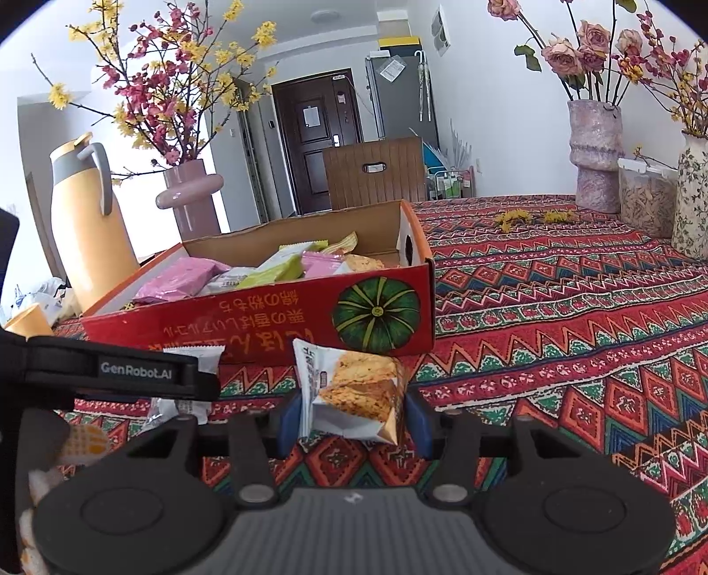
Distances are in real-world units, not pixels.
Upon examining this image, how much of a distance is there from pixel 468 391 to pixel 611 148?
625 millimetres

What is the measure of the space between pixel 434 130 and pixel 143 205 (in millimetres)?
2907

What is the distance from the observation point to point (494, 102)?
123.7 centimetres

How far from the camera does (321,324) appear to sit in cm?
22.5

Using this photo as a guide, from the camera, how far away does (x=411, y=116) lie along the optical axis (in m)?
2.65

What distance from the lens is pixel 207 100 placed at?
1.630 feet

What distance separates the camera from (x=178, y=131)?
0.48 metres

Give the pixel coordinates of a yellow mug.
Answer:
(31, 321)

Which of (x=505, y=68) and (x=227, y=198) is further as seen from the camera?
(x=227, y=198)

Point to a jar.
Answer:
(646, 199)

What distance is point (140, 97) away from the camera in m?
0.38

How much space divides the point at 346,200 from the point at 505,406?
1.20 metres

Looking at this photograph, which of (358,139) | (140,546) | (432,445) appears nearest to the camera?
(140,546)

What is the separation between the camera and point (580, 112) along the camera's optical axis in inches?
17.46

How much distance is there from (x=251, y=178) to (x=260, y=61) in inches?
78.60

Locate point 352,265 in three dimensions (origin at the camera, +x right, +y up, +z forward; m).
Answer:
(-0.002, 0.042, 0.252)

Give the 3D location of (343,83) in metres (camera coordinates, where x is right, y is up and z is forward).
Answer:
(-0.160, 3.357, 3.814)

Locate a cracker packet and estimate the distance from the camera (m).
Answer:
[354, 394], 0.137 m

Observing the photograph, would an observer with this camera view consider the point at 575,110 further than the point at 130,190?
No

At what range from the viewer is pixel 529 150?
1.06 m
